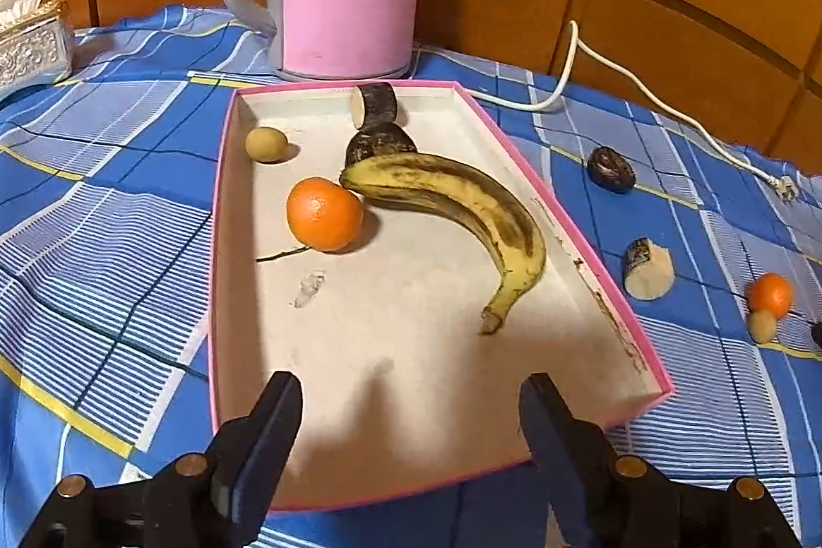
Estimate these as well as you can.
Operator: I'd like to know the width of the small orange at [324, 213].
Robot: 4.0 cm
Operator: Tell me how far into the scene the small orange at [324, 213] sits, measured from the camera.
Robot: 20.9 cm
